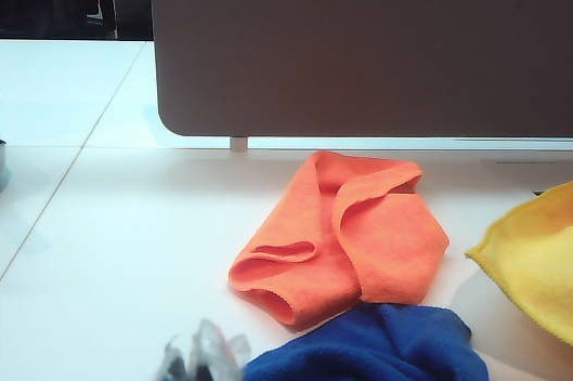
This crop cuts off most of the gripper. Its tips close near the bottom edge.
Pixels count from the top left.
What left-right shift would put the TCP in line with the orange cloth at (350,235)?
Answer: 10.2cm to the right.
I need to know whether the yellow rag is less than 50cm from the hand's fingertips. Answer yes or no.
Answer: Yes.
If we only count the gripper's forward direction, how far is the orange cloth from the fingertips?
Answer: 27.3cm.
